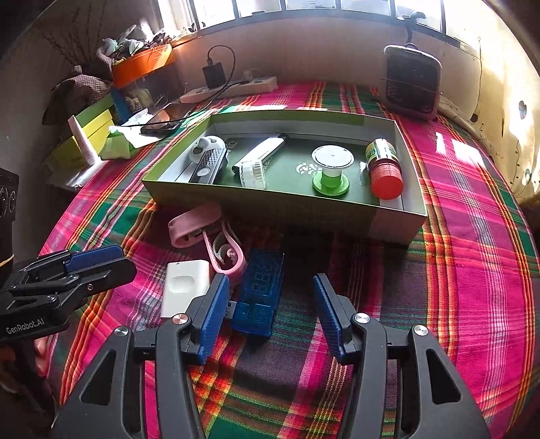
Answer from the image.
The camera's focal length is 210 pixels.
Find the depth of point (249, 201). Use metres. It's 0.148 metres away.
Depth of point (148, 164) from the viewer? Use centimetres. That's 27.3 centimetres.
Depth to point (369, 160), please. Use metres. Depth: 0.164 metres.
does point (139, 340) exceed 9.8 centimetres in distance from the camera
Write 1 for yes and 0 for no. 0
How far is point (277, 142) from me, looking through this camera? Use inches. I'd estimate 8.6 inches.
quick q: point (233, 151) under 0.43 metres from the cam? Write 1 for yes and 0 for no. 1
